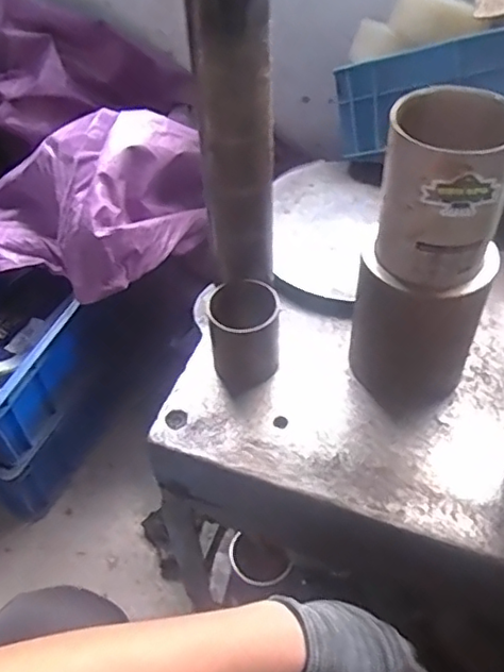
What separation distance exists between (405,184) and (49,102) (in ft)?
2.885

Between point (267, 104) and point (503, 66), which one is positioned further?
point (503, 66)

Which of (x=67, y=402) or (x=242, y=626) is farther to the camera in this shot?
(x=67, y=402)

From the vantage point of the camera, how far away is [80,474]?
1.050m

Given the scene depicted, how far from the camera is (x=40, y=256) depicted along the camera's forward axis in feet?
3.197

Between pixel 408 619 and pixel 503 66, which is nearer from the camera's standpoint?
pixel 503 66

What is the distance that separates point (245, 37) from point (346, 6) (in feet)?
1.946

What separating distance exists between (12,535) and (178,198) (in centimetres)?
59.3

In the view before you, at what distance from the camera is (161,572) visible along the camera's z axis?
95.7 centimetres

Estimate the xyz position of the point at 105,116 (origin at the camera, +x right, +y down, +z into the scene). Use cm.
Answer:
(-20.9, -31.5, 87.1)

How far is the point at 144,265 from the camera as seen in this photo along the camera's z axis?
0.857m

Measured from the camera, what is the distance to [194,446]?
1.961 feet

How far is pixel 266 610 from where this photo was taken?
0.461m

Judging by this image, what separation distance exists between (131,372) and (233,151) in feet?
1.789

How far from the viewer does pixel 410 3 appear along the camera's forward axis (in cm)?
81.3

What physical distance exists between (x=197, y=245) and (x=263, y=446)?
1.426ft

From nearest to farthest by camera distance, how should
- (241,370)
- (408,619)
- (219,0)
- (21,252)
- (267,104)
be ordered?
1. (219,0)
2. (267,104)
3. (241,370)
4. (408,619)
5. (21,252)

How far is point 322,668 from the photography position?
0.442 m

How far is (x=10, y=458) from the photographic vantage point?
0.977m

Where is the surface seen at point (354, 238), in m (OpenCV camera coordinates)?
(0.123, -0.118, 0.753)

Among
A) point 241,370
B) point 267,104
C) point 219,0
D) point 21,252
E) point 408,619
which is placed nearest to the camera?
point 219,0

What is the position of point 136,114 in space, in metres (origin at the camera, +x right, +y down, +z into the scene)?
(-0.159, -0.306, 0.839)

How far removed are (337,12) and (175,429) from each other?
0.718 metres
